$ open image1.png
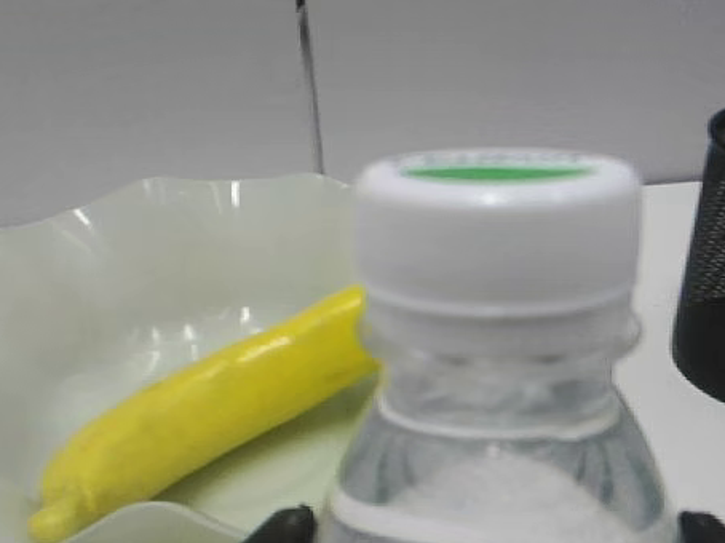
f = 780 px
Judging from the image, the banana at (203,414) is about 11.3 centimetres long.
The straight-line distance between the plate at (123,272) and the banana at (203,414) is 11.0 centimetres.
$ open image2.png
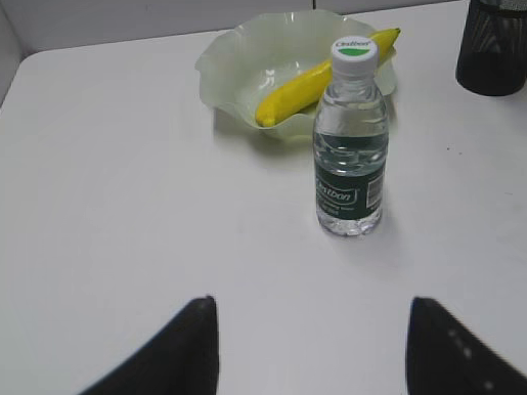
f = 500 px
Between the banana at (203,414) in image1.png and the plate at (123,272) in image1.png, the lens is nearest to the banana.
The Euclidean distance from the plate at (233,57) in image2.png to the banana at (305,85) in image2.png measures 10.5 centimetres.
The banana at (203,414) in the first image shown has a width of 3.2 centimetres.
